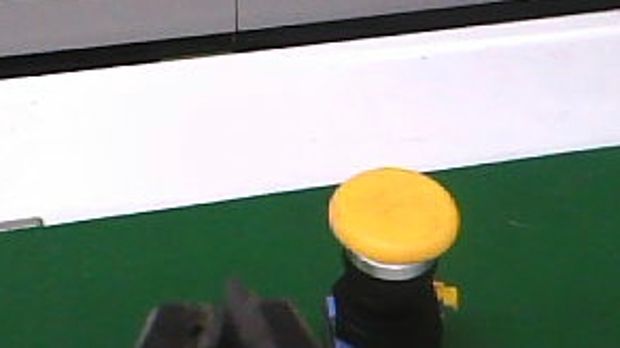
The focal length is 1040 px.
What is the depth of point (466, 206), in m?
0.41
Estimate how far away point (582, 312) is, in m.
0.37
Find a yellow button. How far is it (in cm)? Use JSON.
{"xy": [391, 215], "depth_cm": 32.2}
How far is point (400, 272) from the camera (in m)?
0.32
